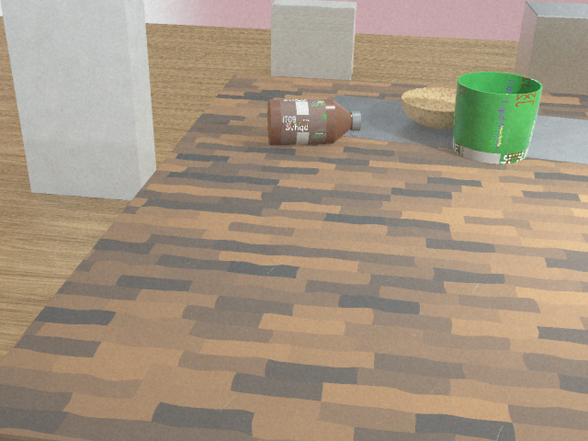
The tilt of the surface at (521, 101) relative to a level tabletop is 90 degrees.
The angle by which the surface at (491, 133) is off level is 87 degrees.
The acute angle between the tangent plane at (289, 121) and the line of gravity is 21 degrees.
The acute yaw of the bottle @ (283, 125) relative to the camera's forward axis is 83 degrees.
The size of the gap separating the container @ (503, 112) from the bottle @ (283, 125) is 13.8 cm.
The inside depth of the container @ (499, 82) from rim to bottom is 10.1 cm.
